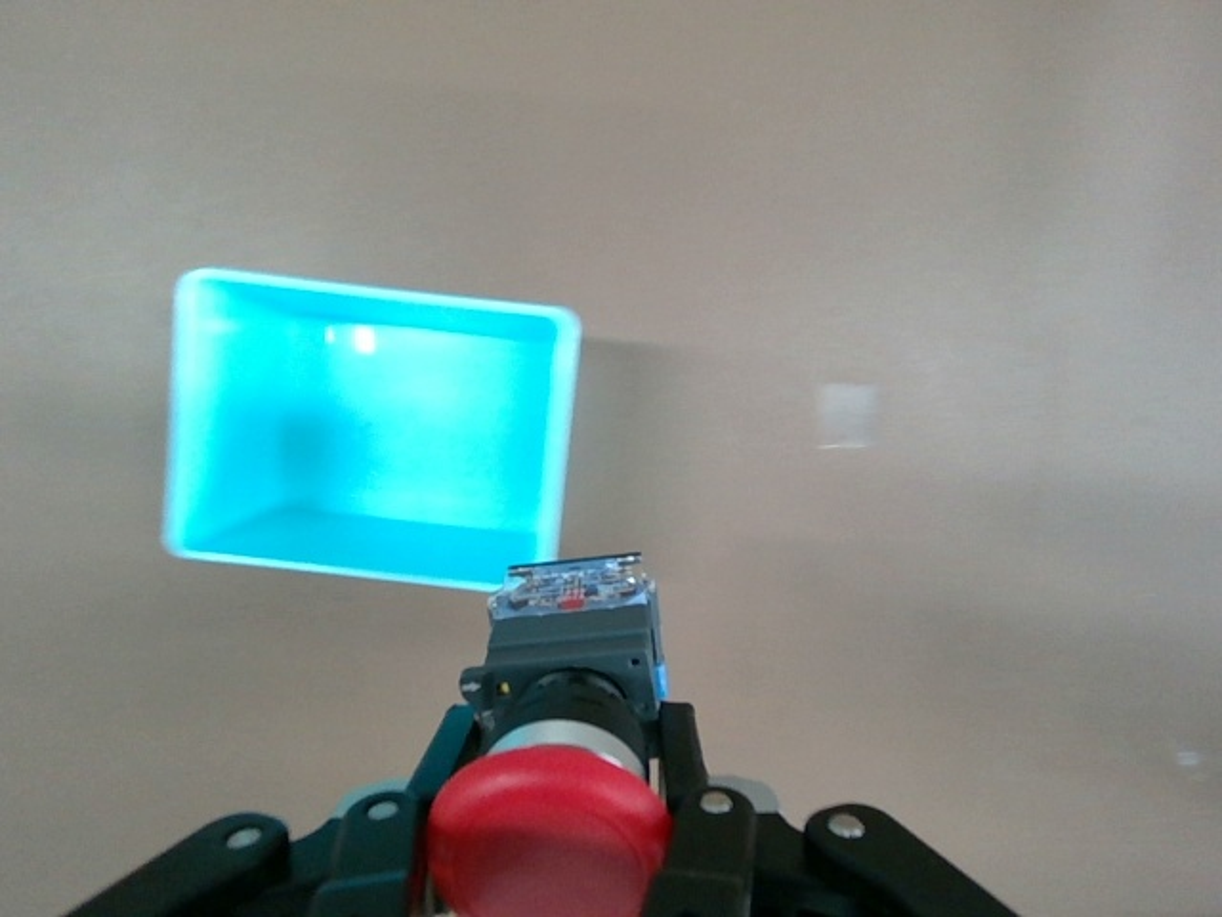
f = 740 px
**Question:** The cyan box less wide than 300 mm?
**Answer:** Yep.

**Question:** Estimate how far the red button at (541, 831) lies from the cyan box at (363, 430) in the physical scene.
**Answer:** Looks like 267 mm.

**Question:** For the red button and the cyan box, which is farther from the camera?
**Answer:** I think the cyan box.

